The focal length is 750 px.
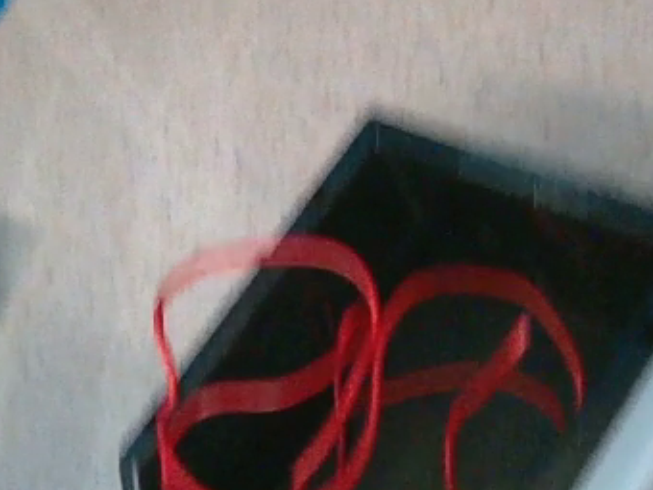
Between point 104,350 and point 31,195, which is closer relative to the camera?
point 104,350

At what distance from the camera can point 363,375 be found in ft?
0.800

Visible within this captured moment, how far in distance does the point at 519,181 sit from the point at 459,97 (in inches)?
5.54

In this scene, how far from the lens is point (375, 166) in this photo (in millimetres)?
253

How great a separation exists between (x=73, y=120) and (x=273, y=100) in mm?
147

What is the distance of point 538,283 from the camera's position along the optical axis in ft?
0.868

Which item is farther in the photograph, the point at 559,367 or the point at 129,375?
the point at 129,375

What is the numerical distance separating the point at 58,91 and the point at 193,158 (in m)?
0.147

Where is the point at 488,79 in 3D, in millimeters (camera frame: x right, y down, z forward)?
(73, -73, 351)

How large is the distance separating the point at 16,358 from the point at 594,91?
30.7 centimetres

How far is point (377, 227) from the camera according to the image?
26.6 cm

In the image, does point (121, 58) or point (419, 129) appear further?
point (121, 58)

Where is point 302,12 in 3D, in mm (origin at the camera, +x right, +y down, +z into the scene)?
(-13, -127, 433)

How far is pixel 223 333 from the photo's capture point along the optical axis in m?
0.235

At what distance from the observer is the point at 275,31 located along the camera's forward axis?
0.435 meters

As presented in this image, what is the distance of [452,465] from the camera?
0.850ft

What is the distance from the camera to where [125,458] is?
0.749 feet

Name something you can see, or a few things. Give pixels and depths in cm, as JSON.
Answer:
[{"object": "black tray", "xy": [580, 283], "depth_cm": 24.3}]
